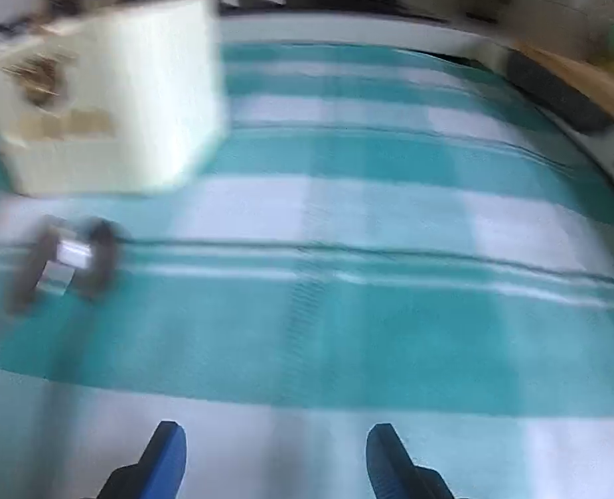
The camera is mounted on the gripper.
Who's closer to the camera, the spot at pixel (x=238, y=80) or the spot at pixel (x=492, y=160)? The spot at pixel (x=492, y=160)
Guess how far the spot at pixel (x=486, y=345) is from the lens. (in cm) Approximately 17.1 cm
Work out which of the spot at pixel (x=603, y=165) and the spot at pixel (x=241, y=484) is closer to the camera. The spot at pixel (x=241, y=484)
